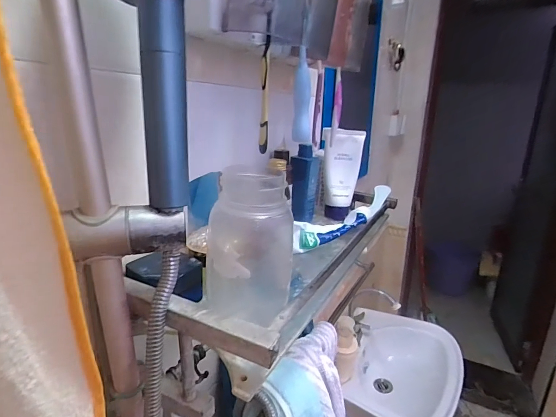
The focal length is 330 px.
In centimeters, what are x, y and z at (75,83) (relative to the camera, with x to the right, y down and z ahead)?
(-13.6, -8.4, 22.5)

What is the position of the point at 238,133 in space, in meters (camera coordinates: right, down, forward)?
(-0.058, -0.111, 0.494)

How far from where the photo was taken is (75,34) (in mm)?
218

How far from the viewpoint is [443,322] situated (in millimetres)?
2382

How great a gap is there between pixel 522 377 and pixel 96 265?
2.091 m

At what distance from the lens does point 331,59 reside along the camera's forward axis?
473mm

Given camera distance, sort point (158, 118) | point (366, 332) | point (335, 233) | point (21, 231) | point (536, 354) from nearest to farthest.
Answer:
point (21, 231) < point (158, 118) < point (335, 233) < point (366, 332) < point (536, 354)

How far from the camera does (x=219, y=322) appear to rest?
27.2 cm

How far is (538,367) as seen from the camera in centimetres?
152.3

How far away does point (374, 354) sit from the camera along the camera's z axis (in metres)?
1.134

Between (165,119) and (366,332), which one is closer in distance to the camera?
(165,119)

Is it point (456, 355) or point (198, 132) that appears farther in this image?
point (456, 355)

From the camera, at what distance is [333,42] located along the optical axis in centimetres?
45.8

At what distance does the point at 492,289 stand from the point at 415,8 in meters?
1.727

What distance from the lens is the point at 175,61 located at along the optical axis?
0.832 ft

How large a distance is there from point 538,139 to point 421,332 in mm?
1073

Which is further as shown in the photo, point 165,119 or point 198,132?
point 198,132

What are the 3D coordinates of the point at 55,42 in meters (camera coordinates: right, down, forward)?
(-0.142, -0.106, 0.214)

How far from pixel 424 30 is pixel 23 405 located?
1474 millimetres

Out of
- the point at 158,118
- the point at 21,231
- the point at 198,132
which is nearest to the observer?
the point at 21,231

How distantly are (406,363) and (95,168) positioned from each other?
111.3cm

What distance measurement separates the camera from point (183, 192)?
10.94 inches

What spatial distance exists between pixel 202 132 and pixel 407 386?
3.377 ft
